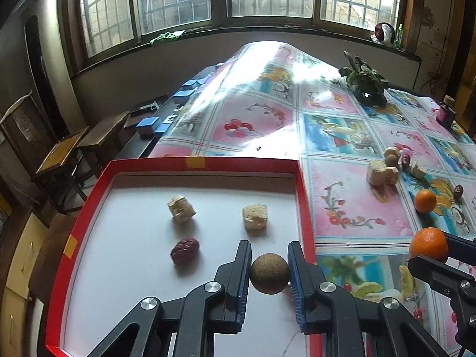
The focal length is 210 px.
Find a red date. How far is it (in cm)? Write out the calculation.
Position in the image: (184, 250)
Opposite edges: (177, 243), (193, 259)
Span in pixels = √((193 − 177)² + (259 − 243)²) = 23 px
Physical span ≈ 2.0 cm
Distance from the camera = focal length × physical span ÷ span in pixels = 210 × 2.0 ÷ 23 = 18.3 cm
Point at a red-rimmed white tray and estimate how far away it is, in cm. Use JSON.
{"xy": [206, 162], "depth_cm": 24.7}
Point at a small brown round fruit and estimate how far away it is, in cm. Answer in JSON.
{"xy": [270, 273], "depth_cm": 10.1}
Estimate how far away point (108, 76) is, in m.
1.044
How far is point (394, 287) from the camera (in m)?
0.174
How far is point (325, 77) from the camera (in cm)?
49.7
